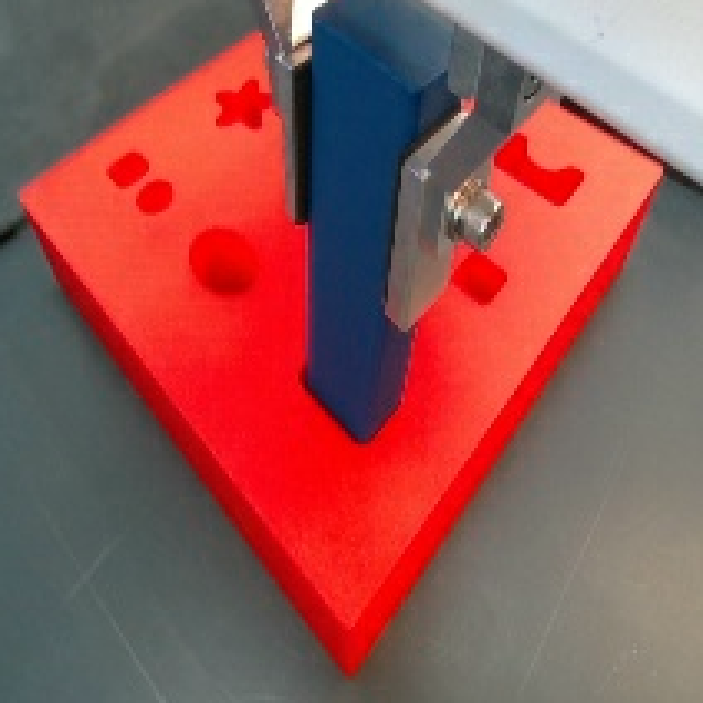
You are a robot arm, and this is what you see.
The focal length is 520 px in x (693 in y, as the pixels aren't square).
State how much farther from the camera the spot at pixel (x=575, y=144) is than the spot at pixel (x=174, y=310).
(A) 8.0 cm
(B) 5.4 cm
(B)
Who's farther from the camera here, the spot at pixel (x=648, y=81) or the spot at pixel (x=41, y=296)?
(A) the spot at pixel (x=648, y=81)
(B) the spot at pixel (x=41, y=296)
(B)
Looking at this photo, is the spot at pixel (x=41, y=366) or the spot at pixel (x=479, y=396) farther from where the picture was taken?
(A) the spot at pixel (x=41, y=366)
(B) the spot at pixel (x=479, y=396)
(A)
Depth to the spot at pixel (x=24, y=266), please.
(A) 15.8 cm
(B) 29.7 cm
(B)
